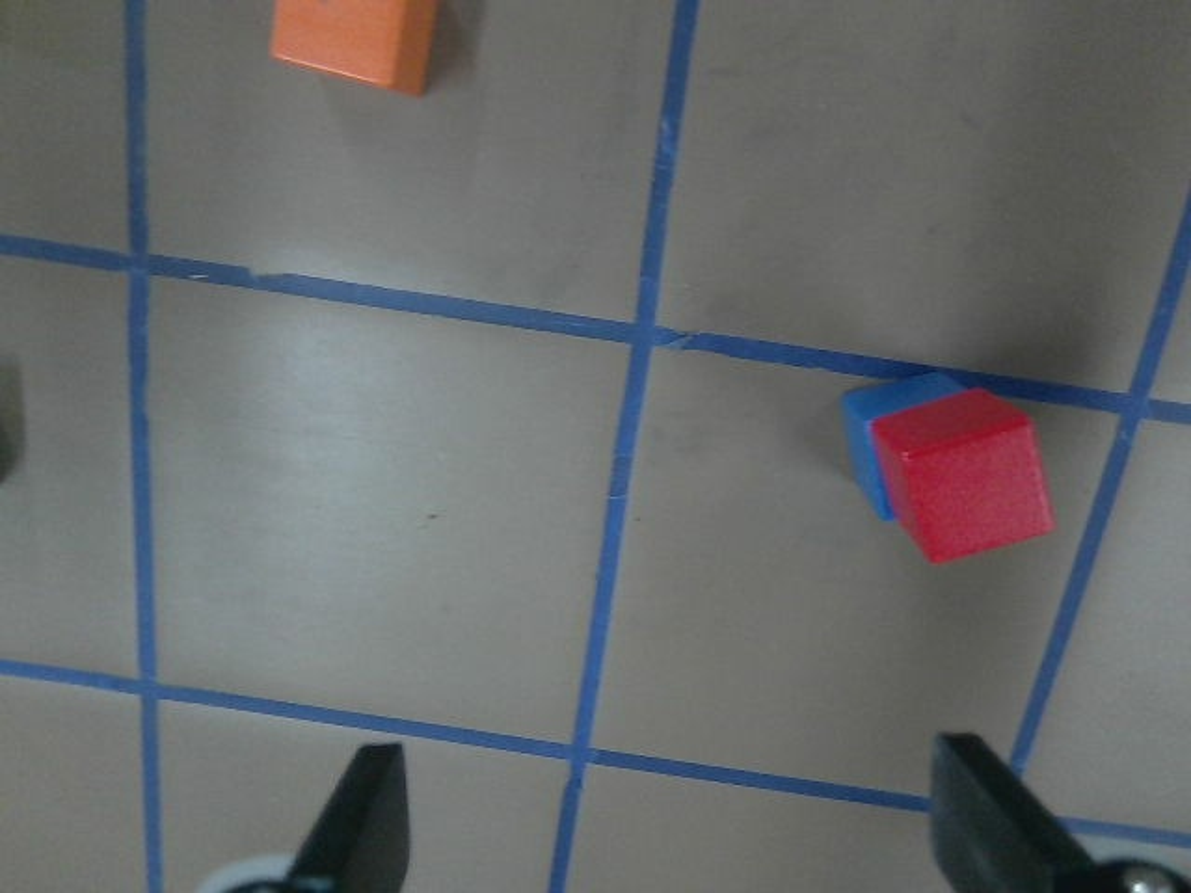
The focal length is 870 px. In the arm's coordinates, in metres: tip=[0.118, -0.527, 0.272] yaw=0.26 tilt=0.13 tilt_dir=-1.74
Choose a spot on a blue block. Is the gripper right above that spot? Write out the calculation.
Blue block: pixel (866, 404)
Going straight down, the gripper lands at: (652, 437)
Error right in the image: about 0.096 m
Error up in the image: about 0.020 m
Image right, in the arm's axes = (cos(yaw), sin(yaw)) = (cos(0.26), sin(0.26)) = (0.966, 0.257)
Image up, in the arm's axes = (-sin(yaw), cos(yaw)) = (-0.257, 0.966)
Move = error right * image right + error up * image up = 0.096 * (0.966, 0.257) + 0.020 * (-0.257, 0.966) = (0.088, 0.044) m
Goal = tip + move = (0.118, -0.527) + (0.088, 0.044) = (0.206, -0.483) m
Distance to move = sqrt(0.088^2 + 0.044^2) = 0.098 m
Lined up (within 0.02 m)? 0.098 >= 0.02, so no
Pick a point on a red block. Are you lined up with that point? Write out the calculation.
Red block: pixel (961, 464)
Going straight down, the gripper lands at: (652, 437)
Error right in the image: about 0.117 m
Error up in the image: about 0.008 m (measured parallel to the ground, though from here the point appears below the landing spot)
Image right, in the arm's axes = (cos(yaw), sin(yaw)) = (cos(0.26), sin(0.26)) = (0.966, 0.257)
Image up, in the arm's axes = (-sin(yaw), cos(yaw)) = (-0.257, 0.966)
Move = error right * image right + error up * image up = 0.117 * (0.966, 0.257) + 0.008 * (-0.257, 0.966) = (0.111, 0.038) m
Goal = tip + move = (0.118, -0.527) + (0.111, 0.038) = (0.229, -0.489) m
Distance to move = sqrt(0.111^2 + 0.038^2) = 0.117 m
Lined up (within 0.02 m)? 0.117 >= 0.02, so no
